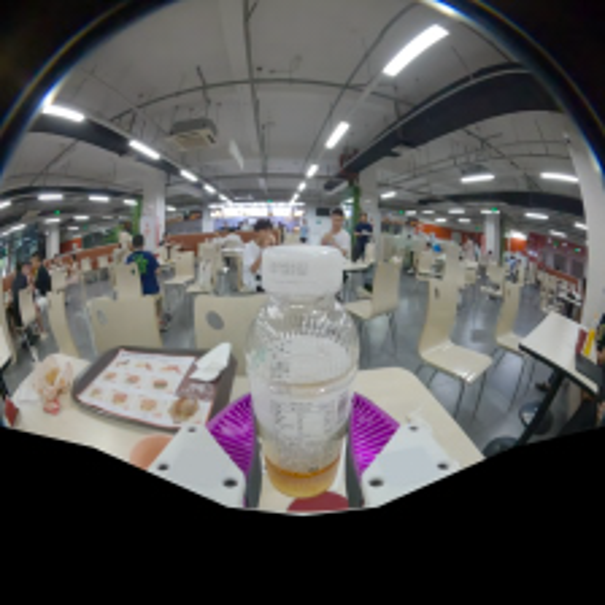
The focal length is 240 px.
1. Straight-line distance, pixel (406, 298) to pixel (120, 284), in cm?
Roughly 456 cm.
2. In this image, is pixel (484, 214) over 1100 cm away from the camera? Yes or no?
no
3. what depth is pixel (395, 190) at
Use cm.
690 cm, roughly.
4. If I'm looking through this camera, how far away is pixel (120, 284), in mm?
Close to 1777 mm.
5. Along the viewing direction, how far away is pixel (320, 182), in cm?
I'd say 756 cm.
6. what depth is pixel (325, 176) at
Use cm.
721 cm.
